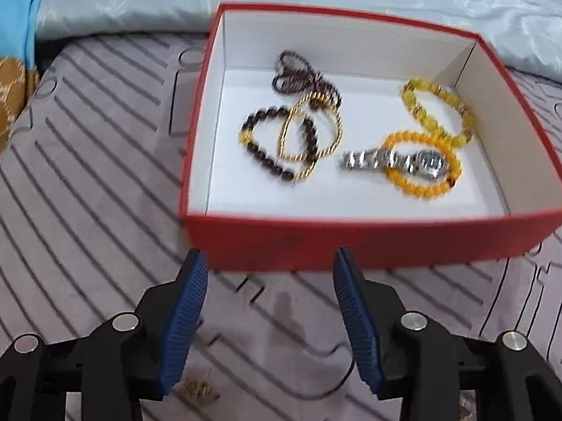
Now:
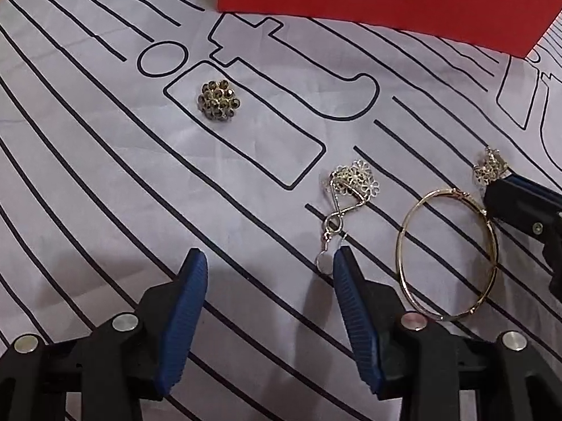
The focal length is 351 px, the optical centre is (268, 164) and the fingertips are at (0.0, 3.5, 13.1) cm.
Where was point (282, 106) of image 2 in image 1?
[259, 389]
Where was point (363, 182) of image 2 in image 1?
out of view
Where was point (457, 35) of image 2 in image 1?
[450, 262]
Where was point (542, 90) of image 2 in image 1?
[536, 293]
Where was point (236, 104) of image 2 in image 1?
[216, 397]
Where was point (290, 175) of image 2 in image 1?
out of view
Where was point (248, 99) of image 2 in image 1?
[228, 385]
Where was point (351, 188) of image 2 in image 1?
out of view
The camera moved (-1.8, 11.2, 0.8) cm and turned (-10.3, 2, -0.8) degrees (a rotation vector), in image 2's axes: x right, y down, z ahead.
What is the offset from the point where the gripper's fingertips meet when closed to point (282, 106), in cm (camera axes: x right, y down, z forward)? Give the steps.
Match in image 1: (259, 389)
Lens distortion: too large to triangulate
Depth ≈ 16.1 cm
Right of the camera = (x - centre x) · depth / focal length = (282 - 268) · 16.1 / 351 = 0.6 cm
Down from the camera = (y - centre y) · depth / focal length = (106 - 164) · 16.1 / 351 = -2.7 cm
Offset = (right, down, depth) - fingertips = (0.6, -2.7, 16.1) - (0.0, 3.5, 13.1) = (0.6, -6.2, 3.0) cm
Between the fingers? no
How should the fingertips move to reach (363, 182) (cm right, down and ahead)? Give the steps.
Match in image 1: out of view, so can't triangulate
Depth ≈ 14.8 cm
Right of the camera = (x - centre x) · depth / focal length = (363 - 268) · 14.8 / 351 = 4.0 cm
Down from the camera = (y - centre y) · depth / focal length = (182 - 164) · 14.8 / 351 = 0.8 cm
Offset = (right, down, depth) - fingertips = (4.0, 0.8, 14.8) - (0.0, 3.5, 13.1) = (4.0, -2.7, 1.7) cm
Between the fingers? no
